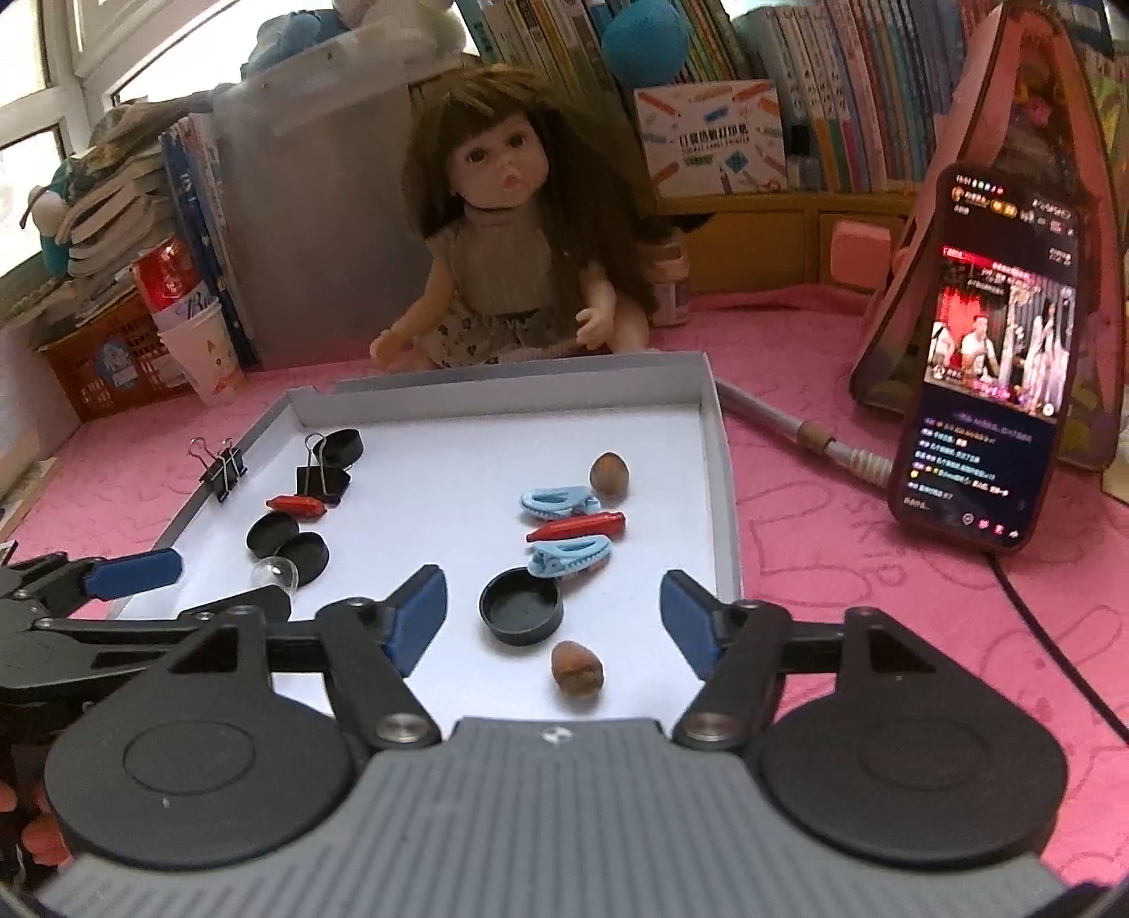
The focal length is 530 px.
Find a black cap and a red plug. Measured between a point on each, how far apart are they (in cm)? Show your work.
Black cap: pixel (521, 606), depth: about 21.2 cm
Red plug: pixel (578, 527), depth: about 23.6 cm
Offset in the image plane: about 3.9 cm
Depth offset = 23.6 - 21.2 = 2.4 cm
Straight-line distance = sqrt(offset in the image plane^2 + depth offset^2) = sqrt(3.9^2 + 2.4^2) = 4.6 cm
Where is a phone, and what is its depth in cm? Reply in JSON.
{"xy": [987, 354], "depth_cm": 16.8}
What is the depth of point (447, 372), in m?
0.332
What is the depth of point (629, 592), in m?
0.213
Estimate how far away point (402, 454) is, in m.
0.322
